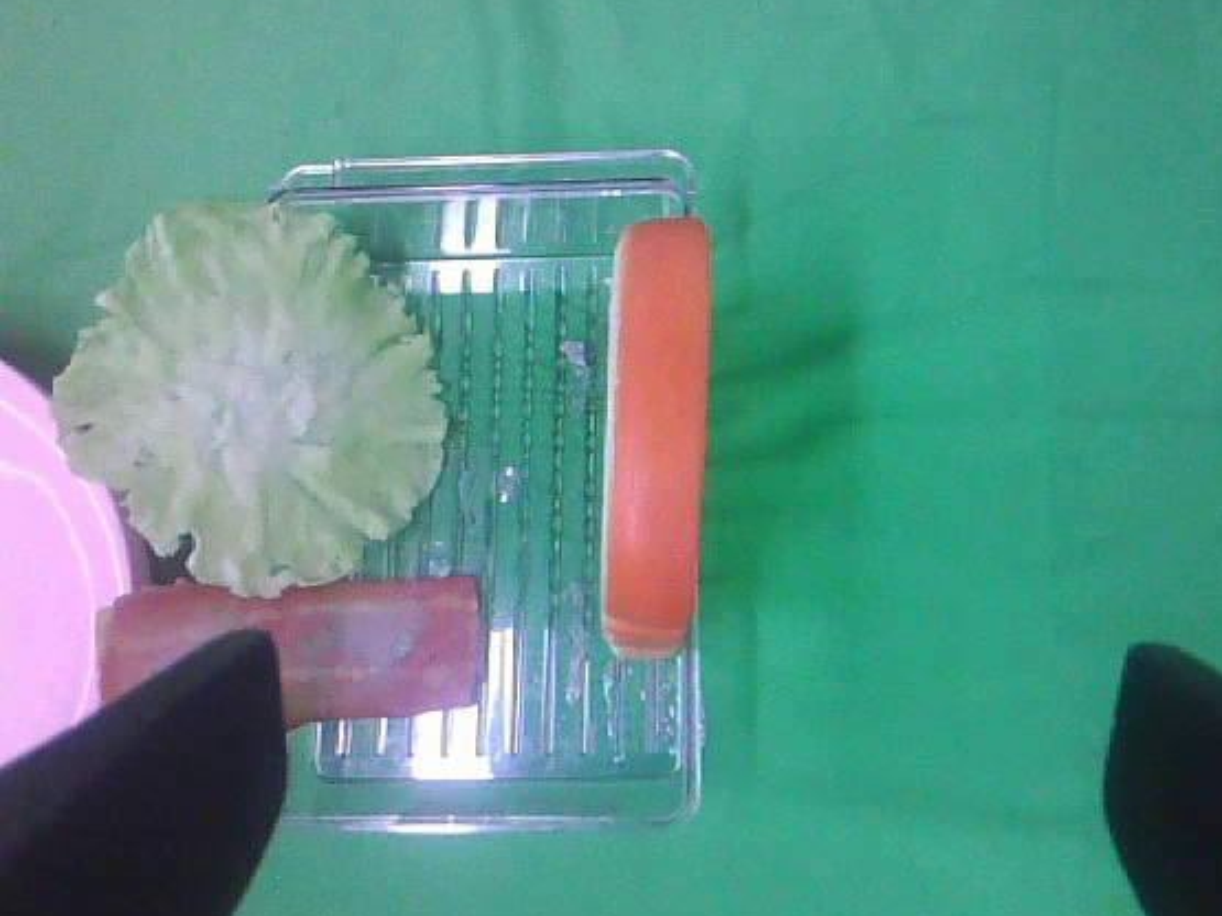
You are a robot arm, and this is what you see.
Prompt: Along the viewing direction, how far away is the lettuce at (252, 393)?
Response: 322 millimeters

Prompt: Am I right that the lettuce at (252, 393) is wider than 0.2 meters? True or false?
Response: false

